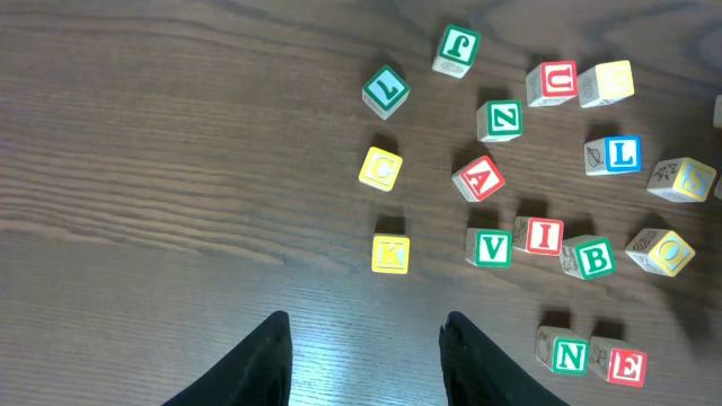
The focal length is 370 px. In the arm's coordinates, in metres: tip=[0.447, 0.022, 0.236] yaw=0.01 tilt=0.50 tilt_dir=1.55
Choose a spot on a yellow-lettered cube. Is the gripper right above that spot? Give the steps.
Yellow-lettered cube: at (381, 164)
Where the gripper would land: (357, 252)
Gap right in the picture ≈ 0.019 m
Gap up in the picture ≈ 0.076 m
Picture right, in the arm's axes = (cos(yaw), sin(yaw)) = (cos(0.01), sin(0.01)) = (1.000, 0.010)
Picture up, in the arm's axes = (-sin(yaw), cos(yaw)) = (-0.010, 1.000)
Move = gap right × picture right + gap up × picture up = 0.019 × (1.000, 0.010) + 0.076 × (-0.010, 1.000) = (0.018, 0.076) m
New position = tip + move = (0.447, 0.022) + (0.018, 0.076) = (0.465, 0.098) m
Length of the move = √(0.018² + 0.076²) = 0.078 m
Lined up (within 0.02 m)? 0.078 ≥ 0.02, so no
